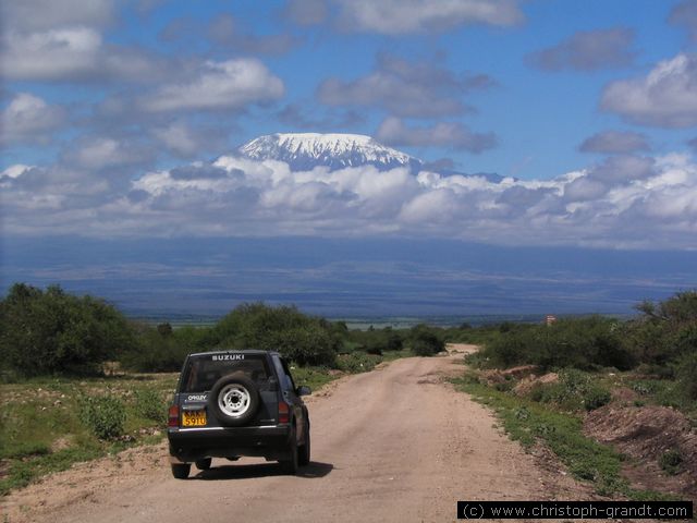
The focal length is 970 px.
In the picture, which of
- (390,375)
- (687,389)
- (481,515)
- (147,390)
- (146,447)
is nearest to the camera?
(481,515)

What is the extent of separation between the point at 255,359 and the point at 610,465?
8.23 meters

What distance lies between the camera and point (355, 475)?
14695 millimetres

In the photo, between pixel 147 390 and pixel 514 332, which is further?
pixel 514 332

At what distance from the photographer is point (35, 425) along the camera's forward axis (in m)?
22.2

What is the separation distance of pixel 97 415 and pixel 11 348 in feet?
80.2

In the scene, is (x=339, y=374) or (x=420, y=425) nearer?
(x=420, y=425)

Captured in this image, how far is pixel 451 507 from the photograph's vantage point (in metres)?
11.9

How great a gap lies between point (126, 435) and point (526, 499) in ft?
39.8

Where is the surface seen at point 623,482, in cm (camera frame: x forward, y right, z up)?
(1688, 479, -384)

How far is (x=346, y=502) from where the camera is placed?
12.1 m

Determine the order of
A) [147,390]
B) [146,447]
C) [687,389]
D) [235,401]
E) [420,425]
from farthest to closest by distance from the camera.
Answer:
[147,390], [687,389], [420,425], [146,447], [235,401]

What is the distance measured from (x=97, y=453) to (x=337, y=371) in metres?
35.7

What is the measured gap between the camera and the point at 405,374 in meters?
47.7

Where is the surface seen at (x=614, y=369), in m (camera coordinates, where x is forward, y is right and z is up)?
(49.16, 13.51, -5.50)

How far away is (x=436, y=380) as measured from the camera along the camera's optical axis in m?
43.4

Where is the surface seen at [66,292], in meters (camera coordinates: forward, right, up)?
(50.25, -14.61, -1.61)

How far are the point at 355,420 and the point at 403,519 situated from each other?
13.9 metres

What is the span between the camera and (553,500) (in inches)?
504

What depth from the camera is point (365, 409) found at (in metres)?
28.4

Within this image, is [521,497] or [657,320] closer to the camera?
[521,497]

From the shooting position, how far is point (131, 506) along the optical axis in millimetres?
11992

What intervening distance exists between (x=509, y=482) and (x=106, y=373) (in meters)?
40.8
